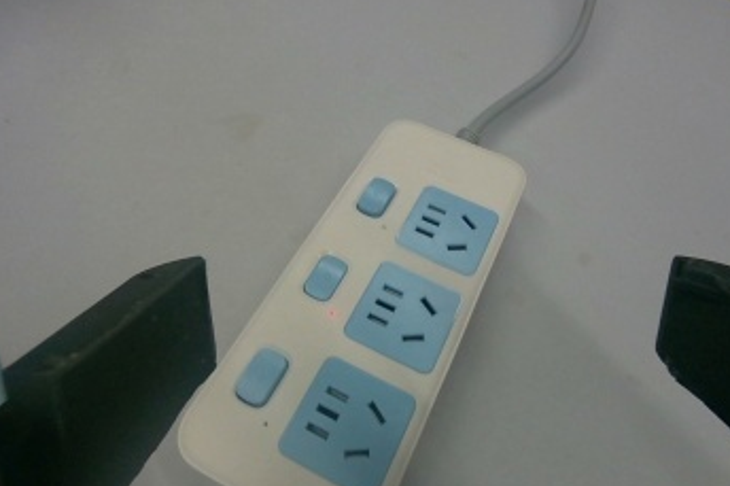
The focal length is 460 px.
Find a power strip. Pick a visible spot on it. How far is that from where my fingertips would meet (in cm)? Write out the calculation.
Where the fingertips would meet: at (430, 270), depth ≈ 11.2 cm
Power strip: at (308, 410), depth ≈ 14.8 cm
Forward = object depth - fingertip depth = 14.8 - 11.2 = 3.6 cm
Right of the fingertips ≈ -3.6 cm
Down from the fingertips ≈ 4.7 cm
Total distance = √(forward² + right² + down²) = √(3.6² + (-3.6)² + 4.7²) = 6.9 cm
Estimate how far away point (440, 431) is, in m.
0.174
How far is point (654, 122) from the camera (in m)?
0.269
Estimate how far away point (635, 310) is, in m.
0.205
